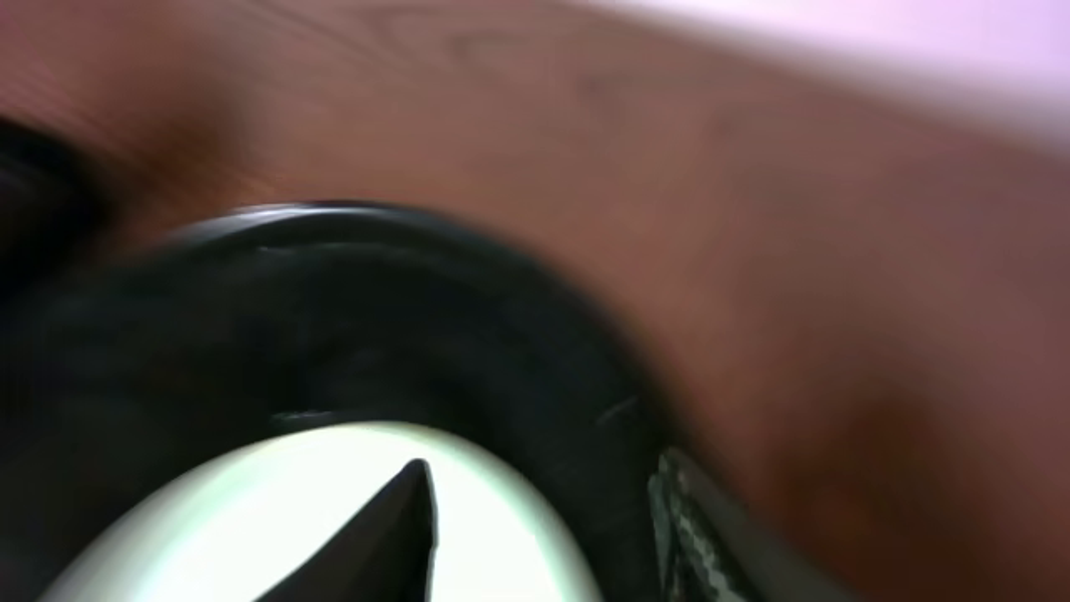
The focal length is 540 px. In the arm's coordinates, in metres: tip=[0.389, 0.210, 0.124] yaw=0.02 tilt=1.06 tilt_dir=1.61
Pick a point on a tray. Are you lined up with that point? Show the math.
Tray: pixel (336, 318)
Going straight down, the gripper lands: below the picture
Error right in the picture: about -0.103 m
Error up in the picture: about 0.124 m
Picture right, in the arm's axes = (cos(yaw), sin(yaw)) = (cos(0.02), sin(0.02)) = (1.000, 0.020)
Picture up, in the arm's axes = (-sin(yaw), cos(yaw)) = (-0.020, 1.000)
Move = error right * picture right + error up * picture up = -0.103 * (1.000, 0.020) + 0.124 * (-0.020, 1.000) = (-0.105, 0.122) m
Goal = tip + move = (0.389, 0.210) + (-0.105, 0.122) = (0.284, 0.332) m
Distance to move = sqrt((-0.105)^2 + 0.122^2) = 0.161 m
Lined up (within 0.02 m)? 0.161 >= 0.02, so no
